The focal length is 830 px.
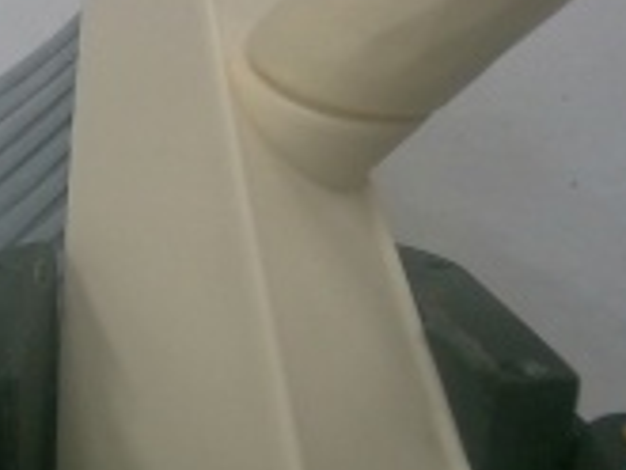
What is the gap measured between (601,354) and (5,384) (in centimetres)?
9.3

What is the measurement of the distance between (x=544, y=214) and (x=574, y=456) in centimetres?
7.0

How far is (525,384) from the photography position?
78 millimetres

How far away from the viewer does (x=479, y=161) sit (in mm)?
150

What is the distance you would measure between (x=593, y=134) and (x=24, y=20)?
0.385ft

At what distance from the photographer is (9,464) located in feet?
0.22

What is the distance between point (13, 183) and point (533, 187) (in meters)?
0.09

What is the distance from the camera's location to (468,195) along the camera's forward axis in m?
0.15

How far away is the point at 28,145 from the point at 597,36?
4.18 inches

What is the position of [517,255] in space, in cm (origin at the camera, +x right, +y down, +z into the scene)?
(3.2, 0.4, 14.0)

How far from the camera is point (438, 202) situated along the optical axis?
0.15 m

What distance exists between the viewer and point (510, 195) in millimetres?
146

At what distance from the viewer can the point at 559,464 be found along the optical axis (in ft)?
0.26

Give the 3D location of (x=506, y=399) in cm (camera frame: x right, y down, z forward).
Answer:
(1.7, 1.5, 7.8)

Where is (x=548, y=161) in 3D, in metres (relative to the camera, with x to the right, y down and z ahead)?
(0.038, -0.012, 0.148)

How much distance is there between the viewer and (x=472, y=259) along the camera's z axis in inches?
5.52

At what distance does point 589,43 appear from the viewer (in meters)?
0.16
